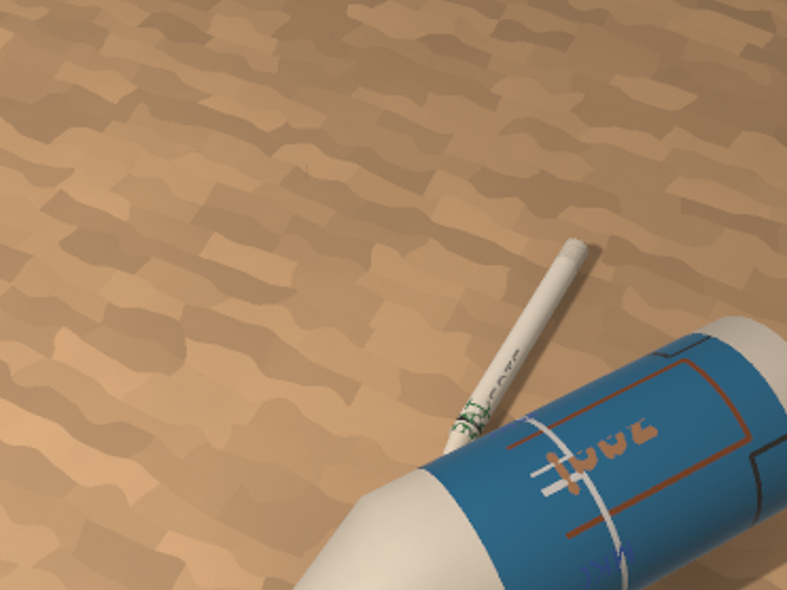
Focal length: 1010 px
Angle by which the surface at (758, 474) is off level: 51°
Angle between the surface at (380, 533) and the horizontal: 32°
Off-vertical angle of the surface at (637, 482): 67°
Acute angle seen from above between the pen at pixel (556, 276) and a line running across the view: 60°
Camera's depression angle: 53°
